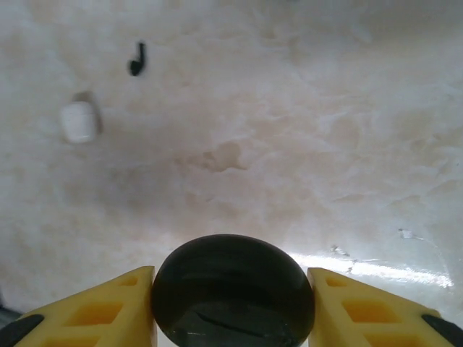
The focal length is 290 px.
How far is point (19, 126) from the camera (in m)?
0.400
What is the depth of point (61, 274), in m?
0.436
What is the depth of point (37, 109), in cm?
37.3
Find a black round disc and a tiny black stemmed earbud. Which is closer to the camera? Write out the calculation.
Black round disc: pixel (232, 290), depth ~ 7.5 cm
Tiny black stemmed earbud: pixel (137, 65), depth ~ 28.0 cm
Compare the depths: 7.5 < 28.0
Closer to the camera: black round disc
